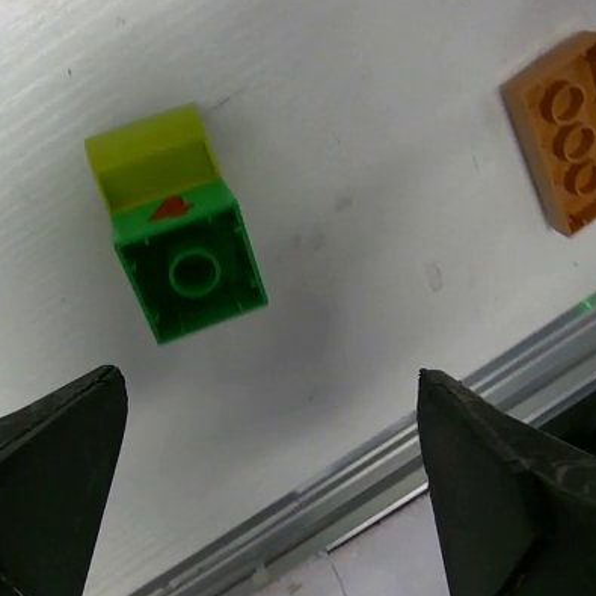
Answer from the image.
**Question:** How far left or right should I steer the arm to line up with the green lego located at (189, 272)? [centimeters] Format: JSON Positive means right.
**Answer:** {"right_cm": -2.2}

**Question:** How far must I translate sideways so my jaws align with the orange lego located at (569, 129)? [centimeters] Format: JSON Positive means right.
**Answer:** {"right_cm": 10.0}

